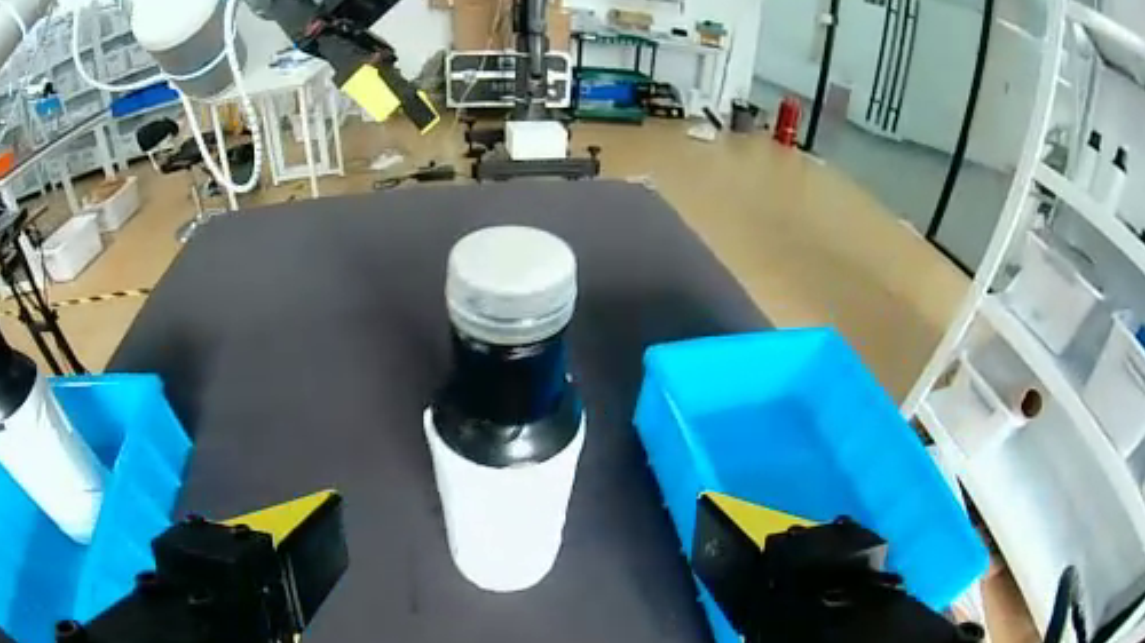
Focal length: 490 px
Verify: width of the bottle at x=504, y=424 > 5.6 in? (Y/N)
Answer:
N.
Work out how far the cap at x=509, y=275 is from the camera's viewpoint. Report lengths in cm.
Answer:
14.0 cm.
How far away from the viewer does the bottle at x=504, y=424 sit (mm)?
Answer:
165 mm.
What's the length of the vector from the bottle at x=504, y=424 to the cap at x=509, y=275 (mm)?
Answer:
54 mm.
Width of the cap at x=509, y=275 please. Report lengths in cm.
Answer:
3.8 cm.
